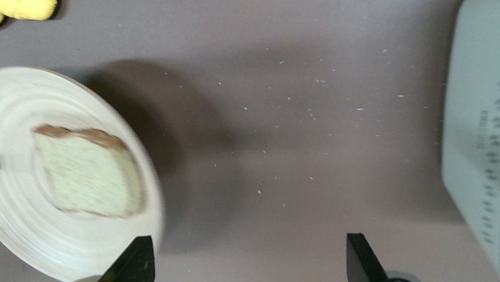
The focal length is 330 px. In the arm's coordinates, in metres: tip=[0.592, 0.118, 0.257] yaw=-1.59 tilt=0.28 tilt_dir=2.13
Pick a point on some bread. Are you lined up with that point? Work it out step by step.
Bread: pixel (90, 166)
Spot straight below the gripper: (309, 115)
Offset right in the picture: about -0.259 m
Offset up in the picture: about -0.058 m
Picture right, in the arm's axes = (cos(yaw), sin(yaw)) = (cos(-1.59), sin(-1.59)) = (-0.019, -1.000)
Picture up, in the arm's axes = (-sin(yaw), cos(yaw)) = (1.000, -0.019)
Move = offset right * picture right + offset up * picture up = -0.259 * (-0.019, -1.000) + (-0.058) * (1.000, -0.019) = (-0.053, 0.260) m
Goal = tip + move = (0.592, 0.118) + (-0.053, 0.260) = (0.539, 0.378) m
Length of the move = sqrt((-0.053)^2 + 0.260^2) = 0.265 m
Lined up (within 0.02 m)? 0.265 >= 0.02, so no
